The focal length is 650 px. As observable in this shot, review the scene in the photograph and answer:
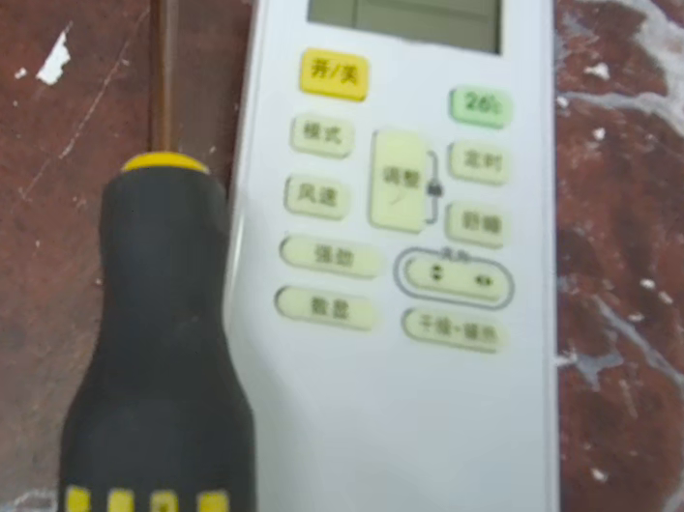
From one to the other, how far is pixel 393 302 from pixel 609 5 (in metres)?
0.092

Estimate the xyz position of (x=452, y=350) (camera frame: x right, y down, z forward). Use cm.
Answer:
(1.6, 1.4, 11.5)

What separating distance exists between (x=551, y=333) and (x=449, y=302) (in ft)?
0.056

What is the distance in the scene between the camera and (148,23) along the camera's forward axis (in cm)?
13.0

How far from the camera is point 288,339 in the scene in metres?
0.107

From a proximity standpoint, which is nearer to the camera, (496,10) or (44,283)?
(44,283)

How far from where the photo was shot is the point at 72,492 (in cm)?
6.8

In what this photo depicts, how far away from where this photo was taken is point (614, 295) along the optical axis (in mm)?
147

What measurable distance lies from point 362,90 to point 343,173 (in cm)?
1.6

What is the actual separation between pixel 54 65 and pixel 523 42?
8.9 centimetres

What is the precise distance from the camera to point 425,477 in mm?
109

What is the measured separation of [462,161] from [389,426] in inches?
1.77

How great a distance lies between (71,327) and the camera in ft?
0.363

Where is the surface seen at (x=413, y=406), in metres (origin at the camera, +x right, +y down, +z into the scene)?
(0.010, 0.022, 0.111)

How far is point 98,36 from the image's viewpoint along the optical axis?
0.126 m

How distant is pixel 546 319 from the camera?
121 mm

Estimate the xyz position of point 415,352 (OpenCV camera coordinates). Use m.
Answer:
(0.010, 0.014, 0.113)

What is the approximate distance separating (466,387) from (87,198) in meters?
0.072

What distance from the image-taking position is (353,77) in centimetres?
12.3

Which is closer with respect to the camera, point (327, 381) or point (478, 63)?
point (327, 381)

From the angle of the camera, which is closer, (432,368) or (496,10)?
(432,368)
